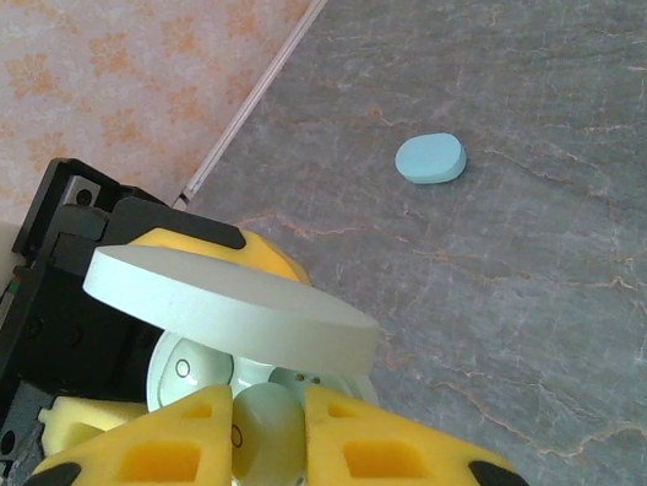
The pale blue oval case at (431, 158) stays where it is. Does the lid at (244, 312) need to be moved left or right to reach it?
Answer: right
Looking at the lid, would the pale blue oval case at (431, 158) have to come closer to the camera or go farther from it to end up there?
Answer: closer
Judging by the image, which way, down or up, should the pale blue oval case at (431, 158) go to reach the lid?
Answer: down
